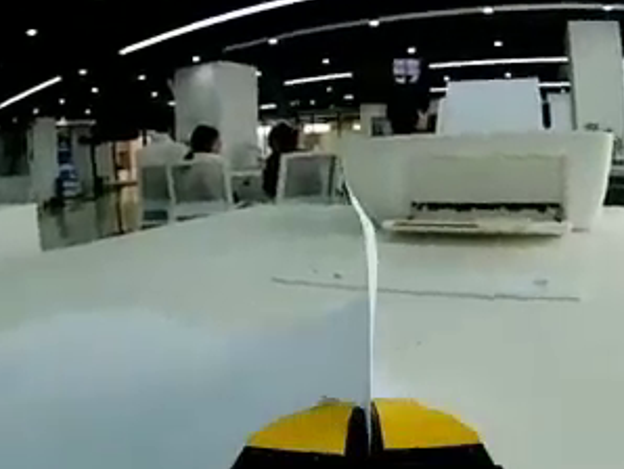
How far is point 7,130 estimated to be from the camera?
491.0 cm

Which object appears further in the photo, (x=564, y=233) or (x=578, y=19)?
(x=578, y=19)

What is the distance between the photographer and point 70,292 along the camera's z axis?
426mm

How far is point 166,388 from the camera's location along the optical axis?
9.12 inches

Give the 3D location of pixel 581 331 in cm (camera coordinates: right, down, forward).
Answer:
(17.9, 6.9, 25.3)

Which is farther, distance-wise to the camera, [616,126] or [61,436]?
[616,126]

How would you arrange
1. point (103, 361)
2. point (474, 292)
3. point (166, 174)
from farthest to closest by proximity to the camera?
point (166, 174)
point (474, 292)
point (103, 361)

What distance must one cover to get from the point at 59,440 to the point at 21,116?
20.683ft

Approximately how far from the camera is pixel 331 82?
5.313 m

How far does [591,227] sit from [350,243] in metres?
0.364

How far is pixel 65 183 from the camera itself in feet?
15.710

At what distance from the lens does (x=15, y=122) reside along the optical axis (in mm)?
4900

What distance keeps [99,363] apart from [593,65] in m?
5.892

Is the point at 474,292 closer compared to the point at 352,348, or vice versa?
the point at 352,348

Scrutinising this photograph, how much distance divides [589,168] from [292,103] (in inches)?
210.62

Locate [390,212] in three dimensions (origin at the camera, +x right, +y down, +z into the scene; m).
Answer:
(0.129, -0.036, 0.717)

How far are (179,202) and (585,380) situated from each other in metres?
3.034

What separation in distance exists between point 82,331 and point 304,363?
187mm

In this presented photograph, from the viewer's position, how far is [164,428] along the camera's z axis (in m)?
0.191

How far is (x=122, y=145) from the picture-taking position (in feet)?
16.052

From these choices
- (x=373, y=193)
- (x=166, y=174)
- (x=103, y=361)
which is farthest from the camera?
(x=166, y=174)

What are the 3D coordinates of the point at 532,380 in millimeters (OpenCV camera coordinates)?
(116, 81, 207)

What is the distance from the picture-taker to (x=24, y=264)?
1.802 ft
